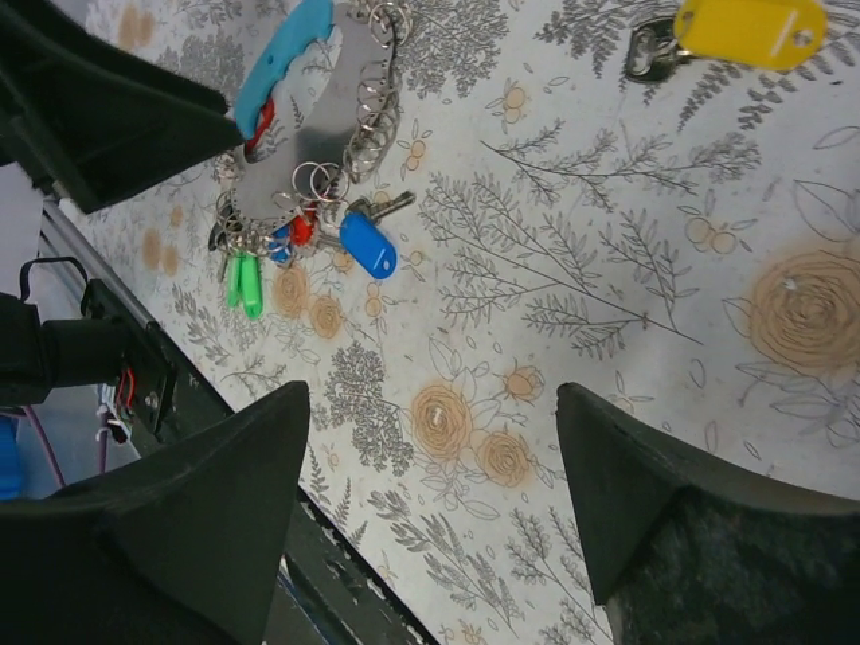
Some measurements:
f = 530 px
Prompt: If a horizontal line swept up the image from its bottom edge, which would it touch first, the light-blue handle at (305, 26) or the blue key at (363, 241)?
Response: the blue key

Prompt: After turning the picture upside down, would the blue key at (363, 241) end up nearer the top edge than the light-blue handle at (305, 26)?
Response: yes

